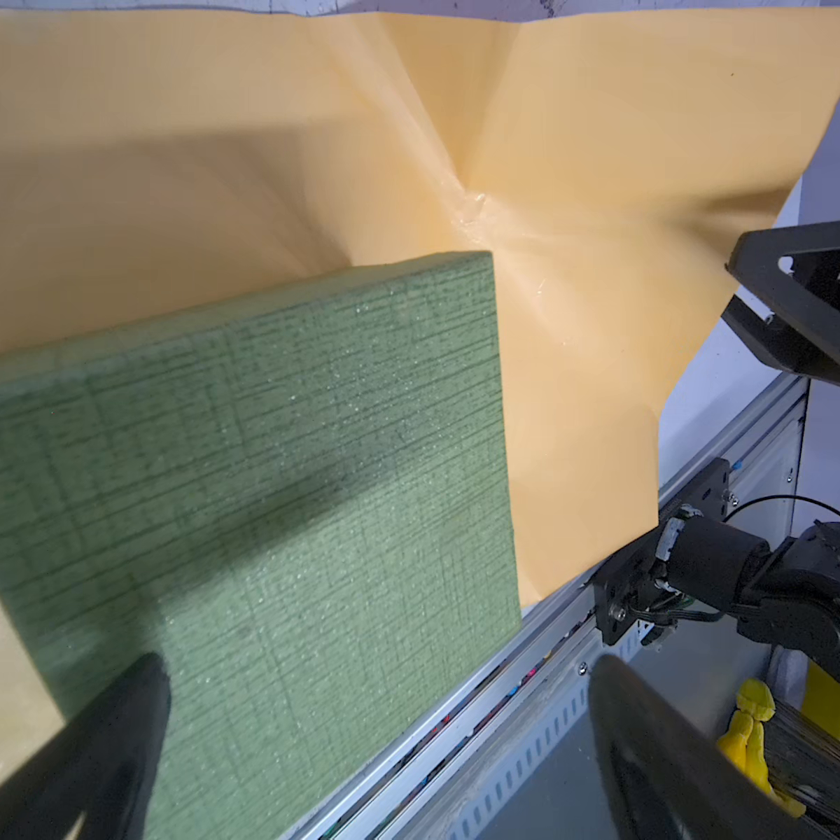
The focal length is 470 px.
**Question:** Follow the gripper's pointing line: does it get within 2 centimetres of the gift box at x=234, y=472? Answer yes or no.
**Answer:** no

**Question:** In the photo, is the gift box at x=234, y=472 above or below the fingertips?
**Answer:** In the photo, the gift box at x=234, y=472 is above the fingertips.

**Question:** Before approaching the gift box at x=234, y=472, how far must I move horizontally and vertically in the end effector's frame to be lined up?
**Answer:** Move the gripper 3.3 centimetres left and 3.1 centimetres up.

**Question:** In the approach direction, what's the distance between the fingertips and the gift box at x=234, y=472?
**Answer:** The gift box at x=234, y=472 is 2.5 centimetres ahead.

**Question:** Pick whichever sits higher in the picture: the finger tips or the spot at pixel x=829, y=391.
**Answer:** The spot at pixel x=829, y=391 is higher in the picture.

